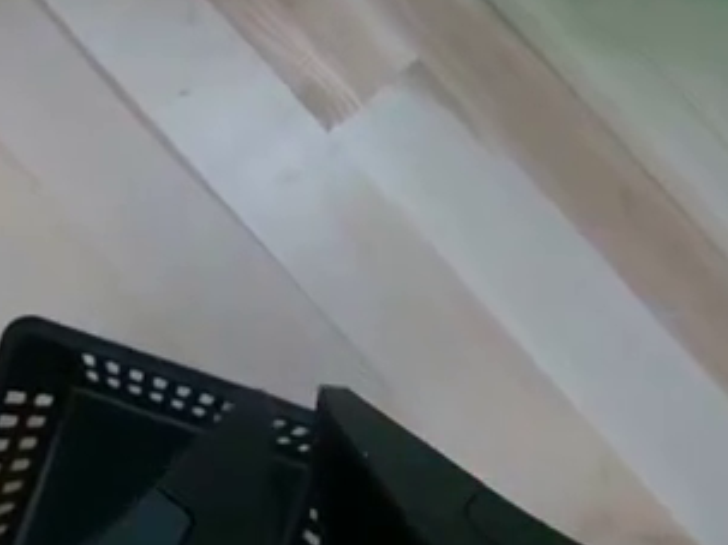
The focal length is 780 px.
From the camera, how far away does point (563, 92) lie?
300 mm

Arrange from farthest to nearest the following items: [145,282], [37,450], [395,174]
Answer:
[395,174]
[145,282]
[37,450]

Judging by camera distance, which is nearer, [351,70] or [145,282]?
[145,282]

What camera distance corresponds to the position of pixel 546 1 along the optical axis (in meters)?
0.30

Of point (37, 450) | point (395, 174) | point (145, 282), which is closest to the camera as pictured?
point (37, 450)

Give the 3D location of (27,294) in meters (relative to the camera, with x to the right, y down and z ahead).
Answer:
(-0.108, 0.007, 0.239)

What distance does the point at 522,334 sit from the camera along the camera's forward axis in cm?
28.2

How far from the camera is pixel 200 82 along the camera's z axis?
10.43 inches

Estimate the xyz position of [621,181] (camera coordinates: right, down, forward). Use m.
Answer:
(0.088, -0.032, 0.301)

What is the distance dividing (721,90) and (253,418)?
0.912ft

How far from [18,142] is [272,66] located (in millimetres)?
90

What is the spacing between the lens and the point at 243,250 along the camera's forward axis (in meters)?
0.26

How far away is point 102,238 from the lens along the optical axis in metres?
0.25

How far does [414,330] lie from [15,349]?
0.13 metres

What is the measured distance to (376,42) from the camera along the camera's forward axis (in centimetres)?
28.4

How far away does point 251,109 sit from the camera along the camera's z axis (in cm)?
26.8

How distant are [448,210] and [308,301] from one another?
59mm

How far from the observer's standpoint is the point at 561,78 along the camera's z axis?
0.30 metres

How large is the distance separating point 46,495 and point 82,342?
0.226 ft

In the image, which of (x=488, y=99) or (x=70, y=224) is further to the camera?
(x=488, y=99)

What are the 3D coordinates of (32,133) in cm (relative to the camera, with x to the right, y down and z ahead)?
(-10.9, -4.7, 24.7)

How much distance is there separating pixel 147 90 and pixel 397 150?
88 mm

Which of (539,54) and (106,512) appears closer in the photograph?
(106,512)
